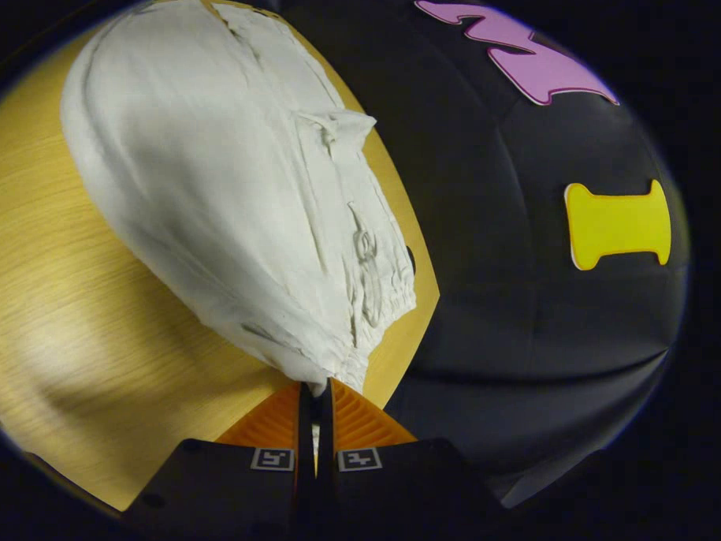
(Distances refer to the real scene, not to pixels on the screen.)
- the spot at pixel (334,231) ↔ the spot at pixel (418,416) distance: 47.9 centimetres.
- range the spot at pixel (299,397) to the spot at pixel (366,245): 18.6 centimetres.
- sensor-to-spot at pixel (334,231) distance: 21.5 centimetres.
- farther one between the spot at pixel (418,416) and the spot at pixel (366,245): The spot at pixel (418,416).
